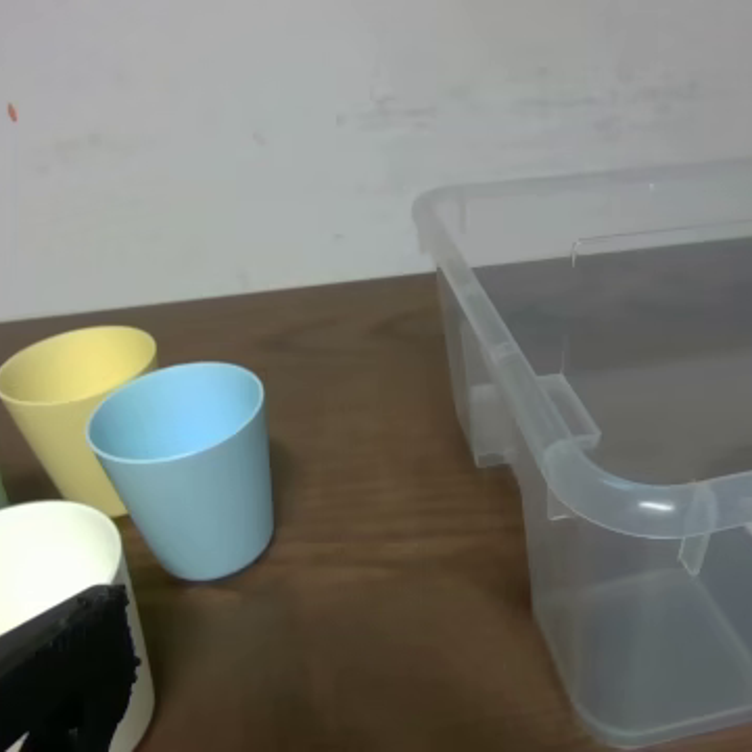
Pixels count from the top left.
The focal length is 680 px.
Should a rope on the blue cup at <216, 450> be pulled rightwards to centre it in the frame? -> yes
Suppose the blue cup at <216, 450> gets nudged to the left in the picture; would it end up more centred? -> no
